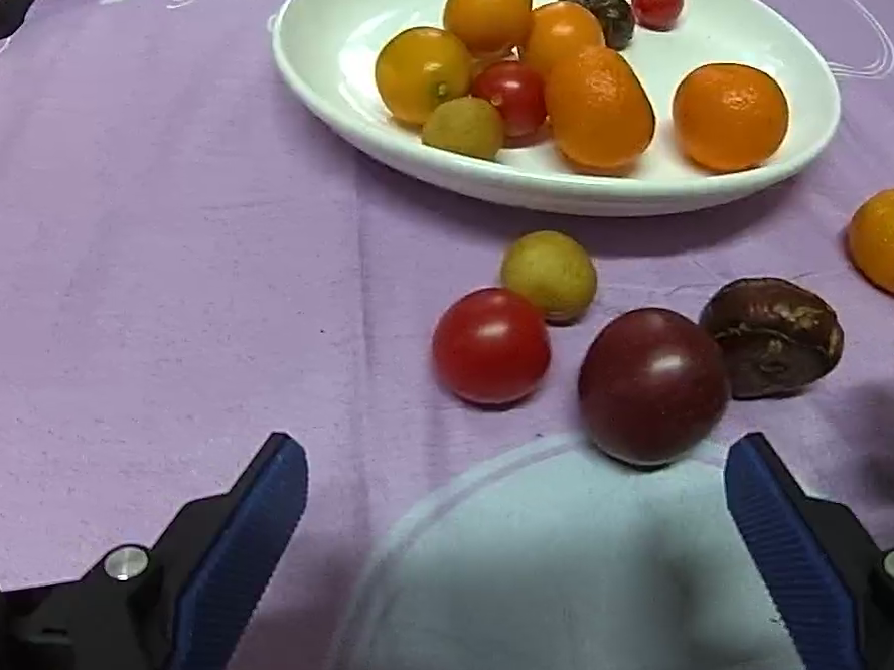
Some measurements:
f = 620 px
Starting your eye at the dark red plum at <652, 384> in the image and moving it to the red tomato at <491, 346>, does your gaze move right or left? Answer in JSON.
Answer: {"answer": "left"}
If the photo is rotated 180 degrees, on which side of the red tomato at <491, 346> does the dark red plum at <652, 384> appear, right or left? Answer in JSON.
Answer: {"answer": "left"}
